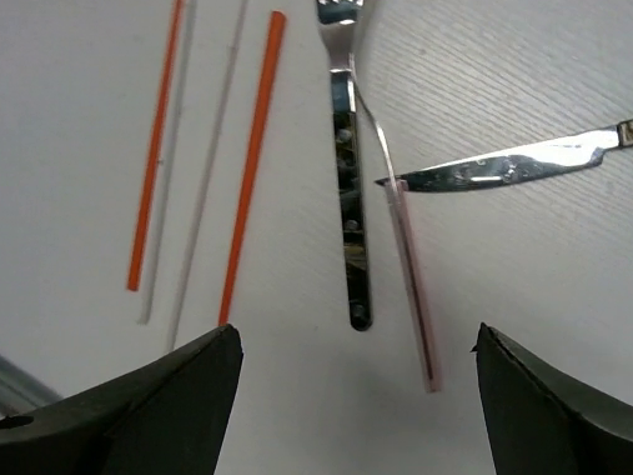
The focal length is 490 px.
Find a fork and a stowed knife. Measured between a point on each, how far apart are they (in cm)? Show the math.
Fork: at (343, 0), depth ≈ 25.1 cm
Stowed knife: at (521, 164), depth ≈ 24.7 cm
Difference in the image plane ≈ 12.5 cm
Depth difference = 25.1 − 24.7 = 0.4 cm
Distance = √(difference in the image plane² + depth difference²) = √(12.5² + 0.4²) = 12.5 cm
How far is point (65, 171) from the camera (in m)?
0.29
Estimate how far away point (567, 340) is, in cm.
25.7
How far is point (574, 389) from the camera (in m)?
0.10
